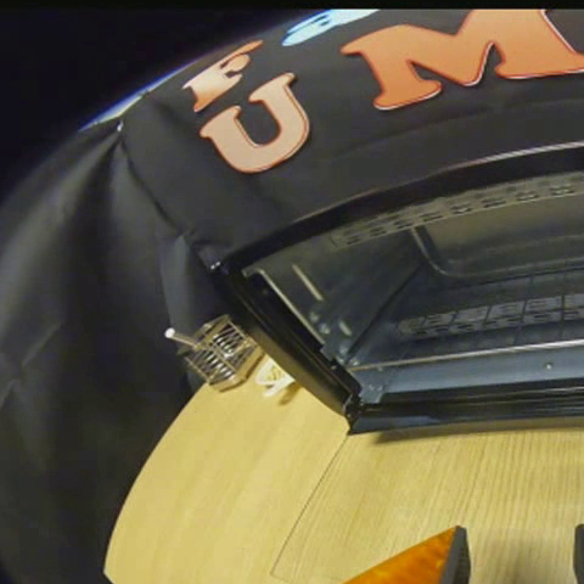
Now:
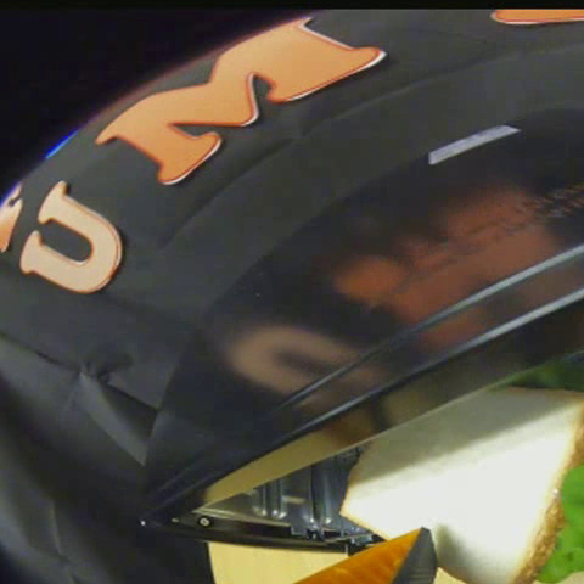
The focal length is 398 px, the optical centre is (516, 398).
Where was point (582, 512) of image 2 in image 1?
moved
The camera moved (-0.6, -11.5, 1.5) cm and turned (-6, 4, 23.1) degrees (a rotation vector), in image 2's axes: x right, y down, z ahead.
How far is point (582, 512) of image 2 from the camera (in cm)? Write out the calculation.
In image 1: it moved, so can't triangulate
Estimated depth ≈ 14.2 cm
